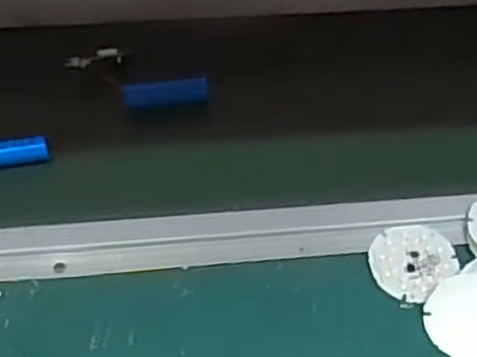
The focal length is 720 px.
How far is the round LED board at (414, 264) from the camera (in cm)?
49.9
